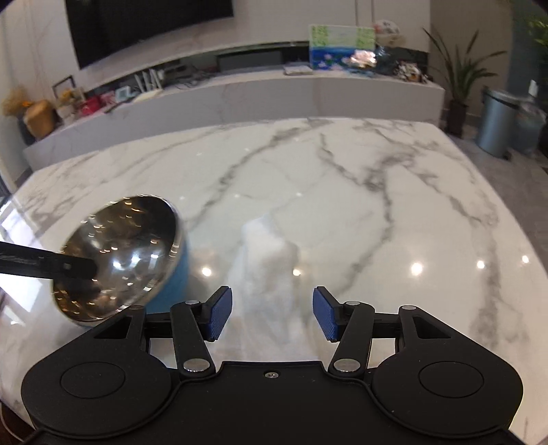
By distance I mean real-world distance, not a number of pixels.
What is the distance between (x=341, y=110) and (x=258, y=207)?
125.2 centimetres

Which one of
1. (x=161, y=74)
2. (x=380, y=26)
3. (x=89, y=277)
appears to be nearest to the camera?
(x=89, y=277)

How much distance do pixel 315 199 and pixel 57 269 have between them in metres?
0.28

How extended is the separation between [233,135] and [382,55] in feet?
4.27

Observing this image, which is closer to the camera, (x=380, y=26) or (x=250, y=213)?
(x=250, y=213)

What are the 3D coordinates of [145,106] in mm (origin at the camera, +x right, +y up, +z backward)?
(-797, 777, -1320)

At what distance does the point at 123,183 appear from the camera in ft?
1.27

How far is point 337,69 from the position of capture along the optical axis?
1.29m

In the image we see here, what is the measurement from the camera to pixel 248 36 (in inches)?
48.08

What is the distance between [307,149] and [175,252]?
29.2cm

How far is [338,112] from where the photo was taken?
1.31 m

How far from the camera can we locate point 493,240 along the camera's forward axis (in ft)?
0.74

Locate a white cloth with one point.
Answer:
(267, 270)

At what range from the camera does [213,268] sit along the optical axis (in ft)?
0.80

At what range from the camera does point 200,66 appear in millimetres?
1405

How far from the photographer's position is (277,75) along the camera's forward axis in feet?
4.13

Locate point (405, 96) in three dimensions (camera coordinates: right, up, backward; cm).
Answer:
(74.7, 76.1, -116.6)

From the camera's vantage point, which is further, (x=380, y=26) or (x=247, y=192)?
(x=380, y=26)
